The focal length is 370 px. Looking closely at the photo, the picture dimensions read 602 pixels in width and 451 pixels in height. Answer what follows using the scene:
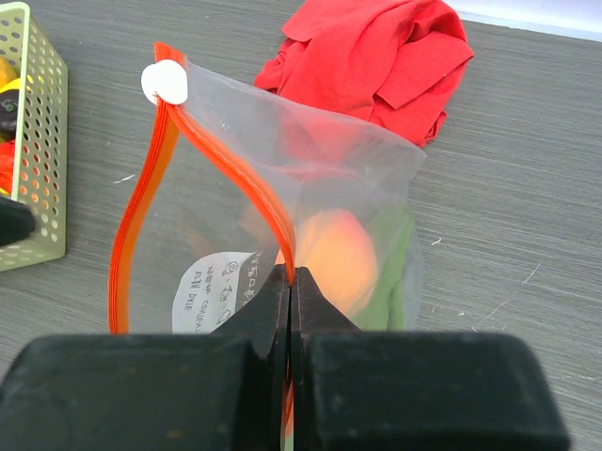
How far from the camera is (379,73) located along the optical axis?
34.6 centimetres

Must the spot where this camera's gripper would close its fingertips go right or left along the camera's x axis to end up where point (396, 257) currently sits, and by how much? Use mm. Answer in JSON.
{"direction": "right", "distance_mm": 98}

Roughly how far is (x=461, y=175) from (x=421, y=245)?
0.093 meters

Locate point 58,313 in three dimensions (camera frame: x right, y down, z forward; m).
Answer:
(-0.235, 0.083, 0.362)

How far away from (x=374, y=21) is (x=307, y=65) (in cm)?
7.1

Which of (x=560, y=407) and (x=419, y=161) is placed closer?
(x=560, y=407)

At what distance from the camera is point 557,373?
31.8 centimetres

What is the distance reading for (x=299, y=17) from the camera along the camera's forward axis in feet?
1.378

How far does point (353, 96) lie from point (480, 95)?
17.6cm

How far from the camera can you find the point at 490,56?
0.443 metres

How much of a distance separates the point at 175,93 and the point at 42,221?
0.296m

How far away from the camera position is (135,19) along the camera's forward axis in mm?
502

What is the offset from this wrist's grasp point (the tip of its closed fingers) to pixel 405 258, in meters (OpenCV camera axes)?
(0.108, 0.010, 0.207)

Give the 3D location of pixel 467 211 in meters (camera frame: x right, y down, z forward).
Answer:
(0.175, -0.018, 0.375)

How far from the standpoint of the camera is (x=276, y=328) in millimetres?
85

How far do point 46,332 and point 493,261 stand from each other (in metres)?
0.440

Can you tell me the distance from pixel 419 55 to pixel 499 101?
0.138m

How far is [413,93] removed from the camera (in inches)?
13.94

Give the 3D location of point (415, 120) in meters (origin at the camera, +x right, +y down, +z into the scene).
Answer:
(0.120, -0.110, 0.370)

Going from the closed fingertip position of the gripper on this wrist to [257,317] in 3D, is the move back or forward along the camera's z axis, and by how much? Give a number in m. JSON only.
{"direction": "back", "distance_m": 0.057}

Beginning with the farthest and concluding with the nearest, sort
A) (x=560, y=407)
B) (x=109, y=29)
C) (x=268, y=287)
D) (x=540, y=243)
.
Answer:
(x=109, y=29) > (x=540, y=243) > (x=560, y=407) > (x=268, y=287)

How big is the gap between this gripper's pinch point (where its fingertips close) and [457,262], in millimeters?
262

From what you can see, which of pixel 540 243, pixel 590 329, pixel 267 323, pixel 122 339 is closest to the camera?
pixel 122 339

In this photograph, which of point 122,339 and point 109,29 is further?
point 109,29

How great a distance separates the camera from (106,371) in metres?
0.033

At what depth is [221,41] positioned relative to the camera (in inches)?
18.78

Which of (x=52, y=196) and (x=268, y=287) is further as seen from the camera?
(x=52, y=196)
